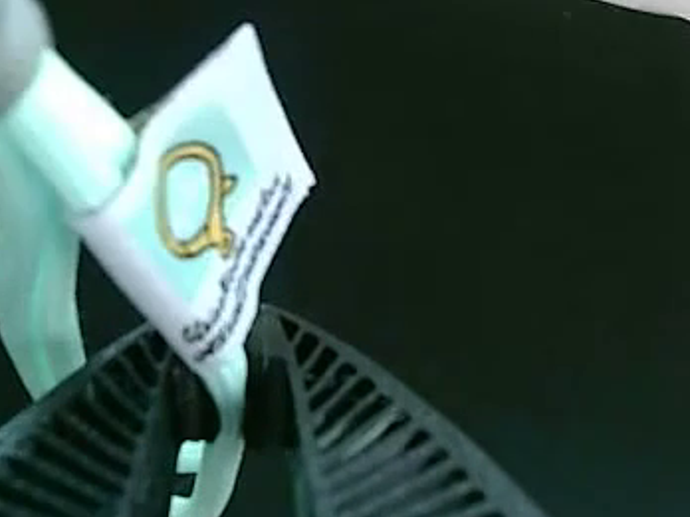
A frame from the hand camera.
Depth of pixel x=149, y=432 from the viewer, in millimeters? 106 mm
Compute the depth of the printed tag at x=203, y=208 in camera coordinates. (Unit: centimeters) 10.6 cm
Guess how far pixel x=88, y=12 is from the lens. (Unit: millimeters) 312 mm
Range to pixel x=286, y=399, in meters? 0.119 m
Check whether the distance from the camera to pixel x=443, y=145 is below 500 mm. yes
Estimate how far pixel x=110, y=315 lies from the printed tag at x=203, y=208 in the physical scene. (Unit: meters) 0.168 m
